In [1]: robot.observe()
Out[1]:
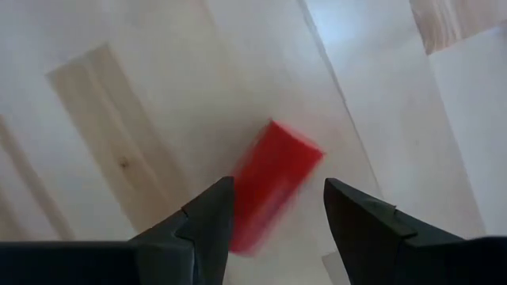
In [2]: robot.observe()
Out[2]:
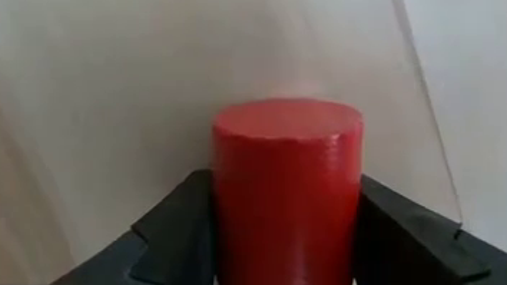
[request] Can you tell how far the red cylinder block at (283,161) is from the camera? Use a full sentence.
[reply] In this image, the depth of the red cylinder block at (283,161) is roughly 7.7 cm.
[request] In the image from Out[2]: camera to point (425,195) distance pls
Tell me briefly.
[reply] The range from the camera to point (425,195) is 11.3 cm.
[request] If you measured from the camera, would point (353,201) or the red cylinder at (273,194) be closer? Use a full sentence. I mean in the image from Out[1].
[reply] From the camera's viewpoint, the closer of point (353,201) and the red cylinder at (273,194) is point (353,201).
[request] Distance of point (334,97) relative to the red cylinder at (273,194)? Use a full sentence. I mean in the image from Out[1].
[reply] The distance from the red cylinder at (273,194) to point (334,97) is 5.7 cm.
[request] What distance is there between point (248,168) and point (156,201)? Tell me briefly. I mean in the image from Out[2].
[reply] Straight-line distance, point (248,168) to point (156,201): 4.0 cm.
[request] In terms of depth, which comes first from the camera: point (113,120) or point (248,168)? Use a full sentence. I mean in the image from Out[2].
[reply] Measured from the camera, the closer of point (113,120) and point (248,168) is point (248,168).
